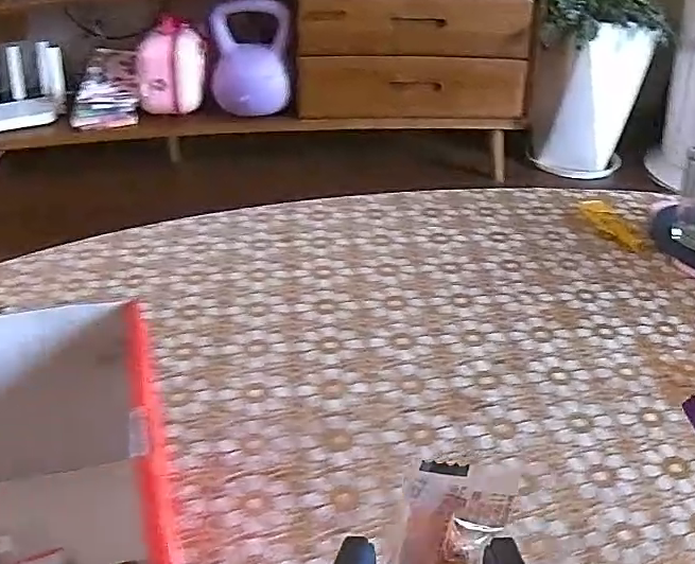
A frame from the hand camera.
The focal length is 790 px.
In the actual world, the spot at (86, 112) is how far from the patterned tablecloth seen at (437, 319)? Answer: Approximately 140.6 centimeters.
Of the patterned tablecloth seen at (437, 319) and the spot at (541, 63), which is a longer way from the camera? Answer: The spot at (541, 63).
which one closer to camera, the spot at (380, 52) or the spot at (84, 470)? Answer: The spot at (84, 470).
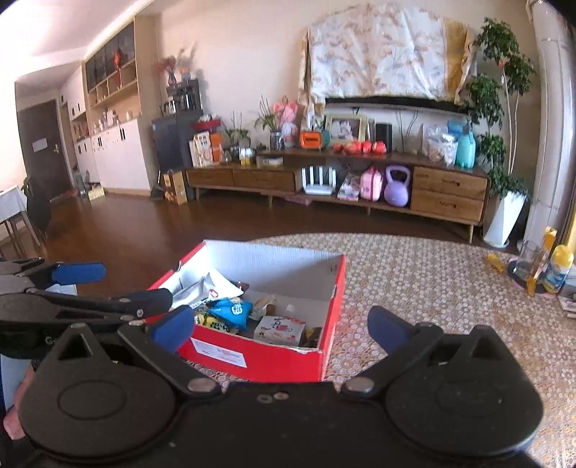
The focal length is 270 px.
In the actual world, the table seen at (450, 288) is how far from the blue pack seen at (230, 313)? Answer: Approximately 44.1 centimeters.
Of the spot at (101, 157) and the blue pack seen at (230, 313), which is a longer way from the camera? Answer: The spot at (101, 157).
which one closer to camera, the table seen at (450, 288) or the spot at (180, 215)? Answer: The table seen at (450, 288).
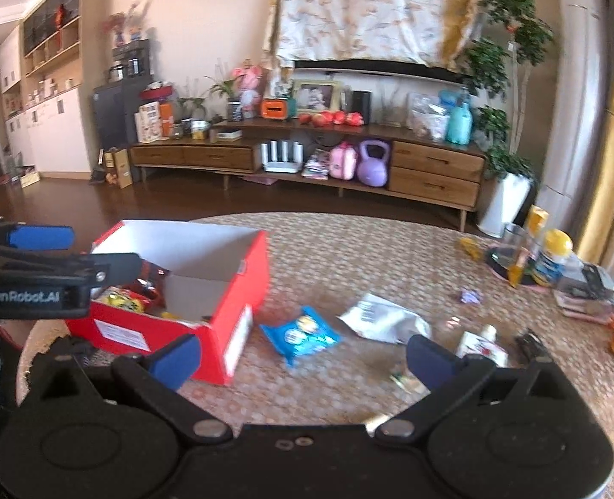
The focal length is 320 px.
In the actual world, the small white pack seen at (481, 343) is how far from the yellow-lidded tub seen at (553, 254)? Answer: Approximately 27.7 centimeters.
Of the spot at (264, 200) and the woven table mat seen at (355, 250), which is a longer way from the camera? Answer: The spot at (264, 200).
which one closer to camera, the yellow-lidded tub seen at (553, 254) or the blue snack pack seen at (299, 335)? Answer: The blue snack pack.
